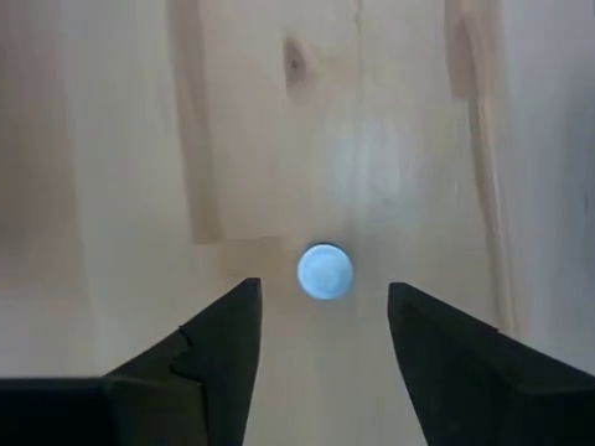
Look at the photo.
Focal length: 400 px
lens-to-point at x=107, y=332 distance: 6.3 inches.
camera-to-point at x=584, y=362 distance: 6.5 inches.
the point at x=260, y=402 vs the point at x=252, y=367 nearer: The point at x=252, y=367.
